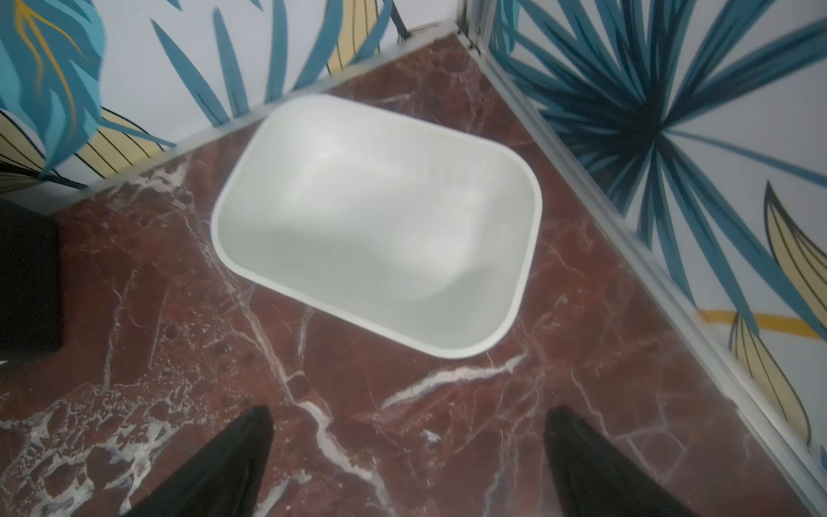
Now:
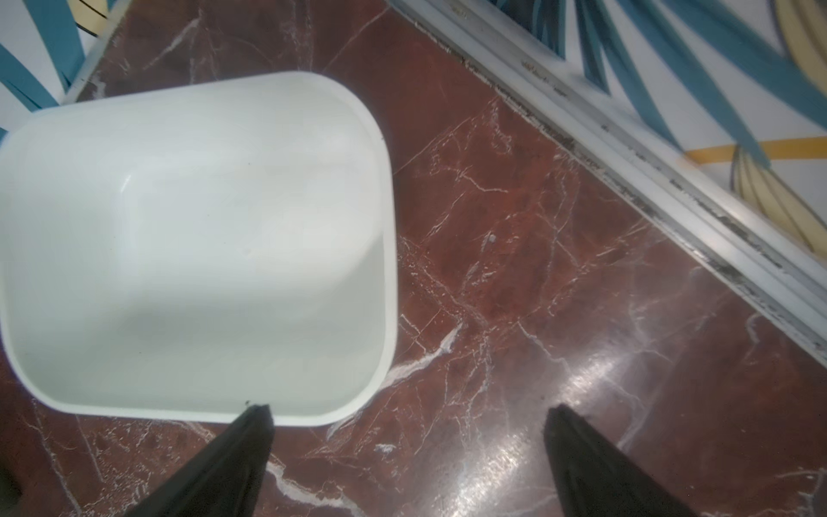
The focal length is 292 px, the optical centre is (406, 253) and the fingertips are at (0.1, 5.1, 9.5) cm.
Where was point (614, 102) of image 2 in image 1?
[654, 258]
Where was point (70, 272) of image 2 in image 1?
[264, 187]
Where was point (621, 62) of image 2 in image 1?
[666, 234]
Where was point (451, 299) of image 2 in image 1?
[523, 331]
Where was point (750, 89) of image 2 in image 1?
[751, 274]
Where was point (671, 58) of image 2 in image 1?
[703, 242]
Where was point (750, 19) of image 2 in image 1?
[758, 236]
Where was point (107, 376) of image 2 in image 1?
[254, 258]
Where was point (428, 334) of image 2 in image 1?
[498, 351]
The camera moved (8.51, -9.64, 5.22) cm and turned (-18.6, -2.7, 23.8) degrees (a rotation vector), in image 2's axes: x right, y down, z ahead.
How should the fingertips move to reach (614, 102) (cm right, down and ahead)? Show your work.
Same point in image 1: (654, 258)
Lens distortion: small, but non-square pixels can throw off triangulation
Estimated depth ~ 22.3 cm
Right of the camera ~ 15.9 cm
Down from the camera ~ -10.8 cm
Offset = (right, down, depth) - fingertips = (15.9, -10.8, 22.3) - (0.1, 5.1, 9.5) = (15.8, -15.9, 12.8) cm
Between the fingers? no
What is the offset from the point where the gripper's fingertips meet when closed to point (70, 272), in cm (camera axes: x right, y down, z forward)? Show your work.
Same point in image 1: (264, 187)
Lens distortion: small
Corrected for the turn = (264, 187) rotated by (18.6, 2.7, -23.8) degrees = (232, 151)
Parallax in x = 232 - 70 = 162 px
Pixels from centre = 232 - 406 = -174 px
Depth = (focal length * move right - pixels from centre * move ahead) / parallax = (292 * 8.51 - (-174) * 5.22) / 162 = (2484.92 - (-908.28)) / 162 = 3393.2 / 162 = 20.9 cm
Right of the camera ~ -24.2 cm
Down from the camera ~ 1.2 cm
Offset = (right, down, depth) - fingertips = (-24.2, 1.2, 20.9) - (0.1, 5.1, 9.5) = (-24.3, -3.9, 11.4) cm
Between the fingers? no
